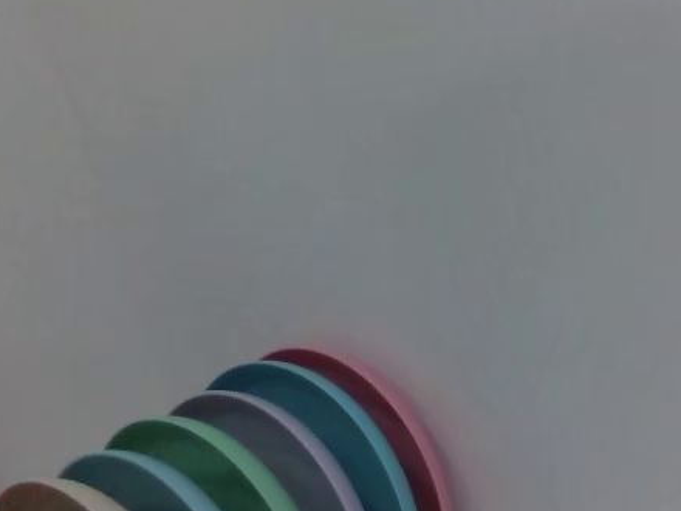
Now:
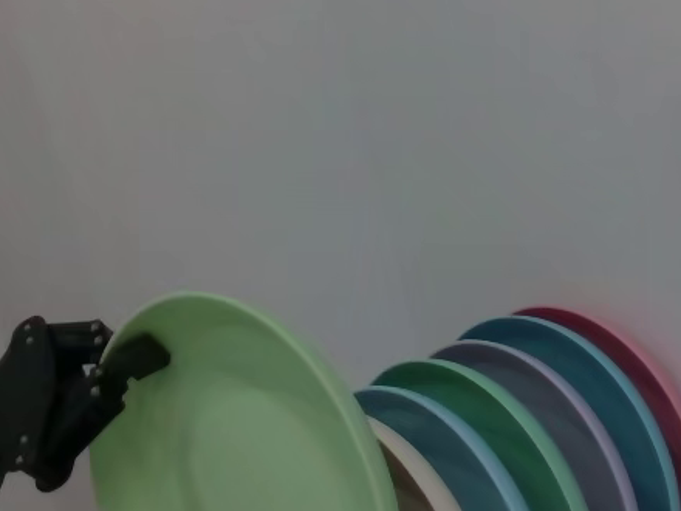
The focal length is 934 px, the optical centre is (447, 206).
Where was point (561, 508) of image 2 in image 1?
out of view
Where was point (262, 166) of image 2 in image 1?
out of view
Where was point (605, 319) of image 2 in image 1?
[341, 350]
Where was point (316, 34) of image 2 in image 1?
[30, 74]
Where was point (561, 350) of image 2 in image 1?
[293, 386]
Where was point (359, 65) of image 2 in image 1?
[79, 105]
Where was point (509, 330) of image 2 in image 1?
[244, 370]
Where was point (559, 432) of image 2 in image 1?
[289, 470]
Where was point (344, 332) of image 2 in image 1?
[82, 387]
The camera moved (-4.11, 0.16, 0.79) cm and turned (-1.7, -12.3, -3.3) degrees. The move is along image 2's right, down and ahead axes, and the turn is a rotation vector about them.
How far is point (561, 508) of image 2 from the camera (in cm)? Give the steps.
Match in image 1: out of view, so can't triangulate
Estimated depth: about 44.3 cm
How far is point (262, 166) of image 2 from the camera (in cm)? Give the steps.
Match in image 1: out of view, so can't triangulate
Estimated depth: about 79.0 cm
